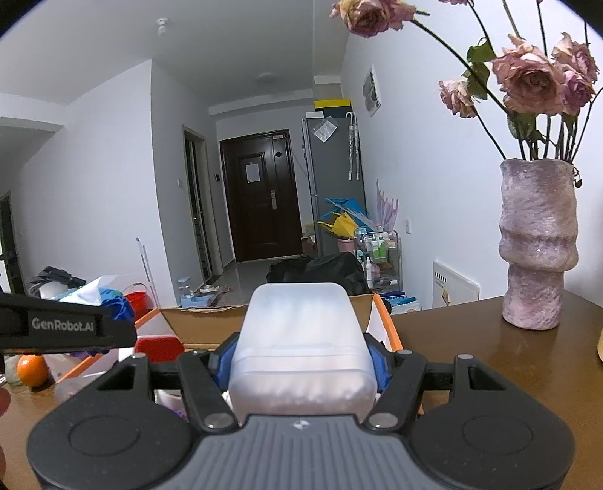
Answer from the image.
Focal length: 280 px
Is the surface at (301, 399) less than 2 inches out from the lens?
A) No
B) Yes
A) No
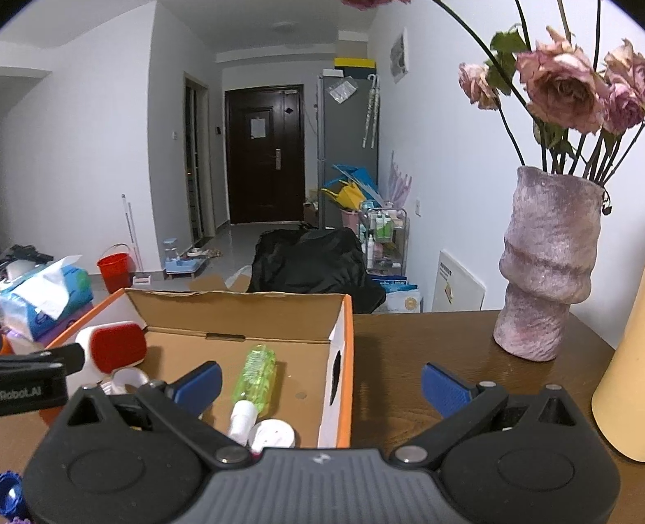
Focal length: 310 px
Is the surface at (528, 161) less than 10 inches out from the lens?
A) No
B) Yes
A) No
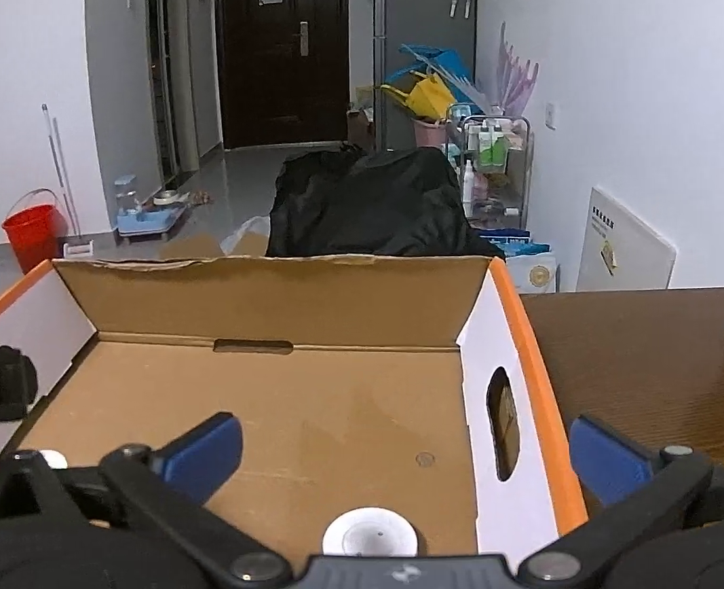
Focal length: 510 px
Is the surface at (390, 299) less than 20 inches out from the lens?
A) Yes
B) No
A) Yes
